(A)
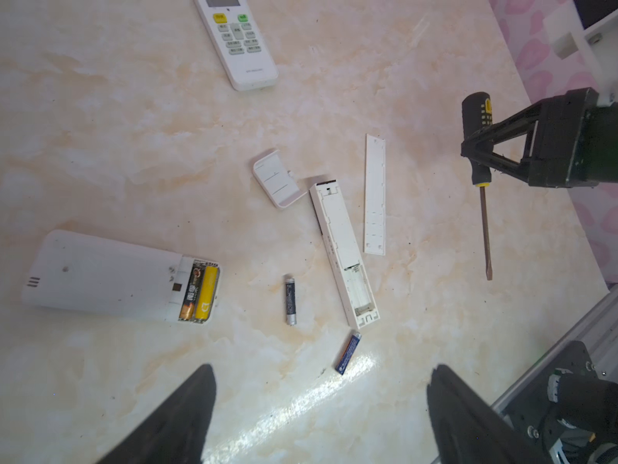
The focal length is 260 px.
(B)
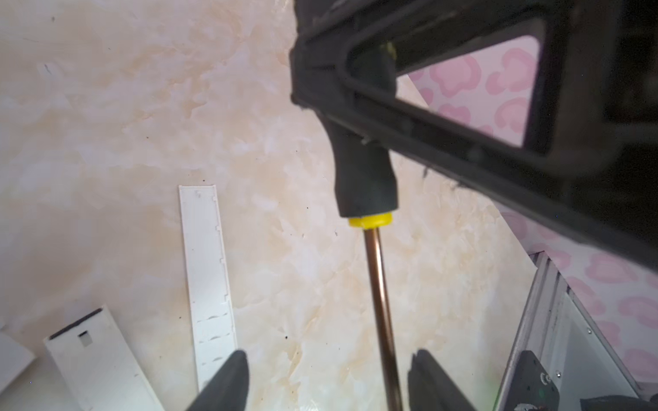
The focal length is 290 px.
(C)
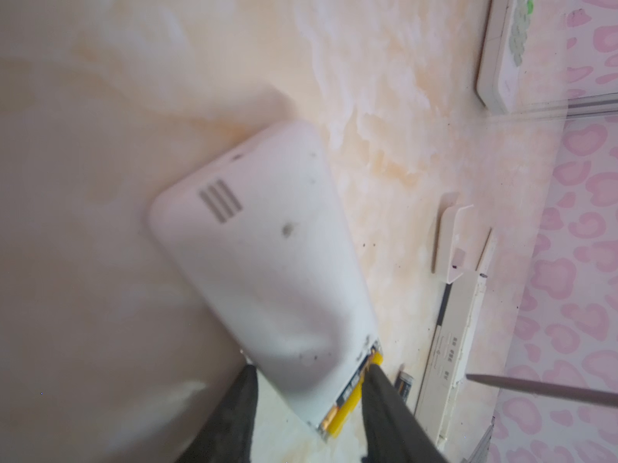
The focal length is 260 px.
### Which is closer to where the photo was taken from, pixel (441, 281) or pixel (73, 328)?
pixel (73, 328)

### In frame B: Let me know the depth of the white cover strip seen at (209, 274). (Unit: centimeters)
approx. 22.7 cm

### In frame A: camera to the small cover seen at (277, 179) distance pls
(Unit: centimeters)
approx. 29.1 cm

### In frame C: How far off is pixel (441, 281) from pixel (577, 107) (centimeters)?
approx. 71.1 cm

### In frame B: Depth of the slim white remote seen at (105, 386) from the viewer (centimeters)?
approx. 16.0 cm

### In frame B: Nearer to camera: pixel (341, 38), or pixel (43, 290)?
pixel (341, 38)

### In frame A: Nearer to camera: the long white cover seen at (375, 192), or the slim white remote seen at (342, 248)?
the slim white remote

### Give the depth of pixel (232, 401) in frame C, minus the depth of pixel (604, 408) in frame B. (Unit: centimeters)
-19.3 cm

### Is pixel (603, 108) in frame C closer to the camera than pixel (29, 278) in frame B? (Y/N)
N

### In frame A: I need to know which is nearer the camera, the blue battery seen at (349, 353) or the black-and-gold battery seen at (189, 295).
the black-and-gold battery

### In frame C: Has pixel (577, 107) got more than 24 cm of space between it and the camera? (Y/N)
Y

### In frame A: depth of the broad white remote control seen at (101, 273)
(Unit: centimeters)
approx. 21.8 cm

